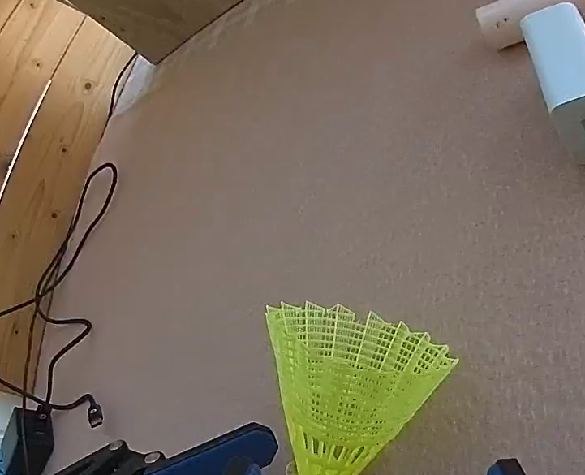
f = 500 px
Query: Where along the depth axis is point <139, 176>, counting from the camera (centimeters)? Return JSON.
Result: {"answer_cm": 42.3}
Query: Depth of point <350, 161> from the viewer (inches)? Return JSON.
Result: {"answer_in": 9.3}
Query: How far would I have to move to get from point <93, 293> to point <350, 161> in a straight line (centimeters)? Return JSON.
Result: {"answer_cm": 27.5}
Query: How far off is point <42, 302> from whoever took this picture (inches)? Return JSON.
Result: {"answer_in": 18.8}
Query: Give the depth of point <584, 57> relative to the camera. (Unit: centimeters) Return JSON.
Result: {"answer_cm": 12.9}
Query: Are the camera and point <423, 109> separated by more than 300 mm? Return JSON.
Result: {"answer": false}
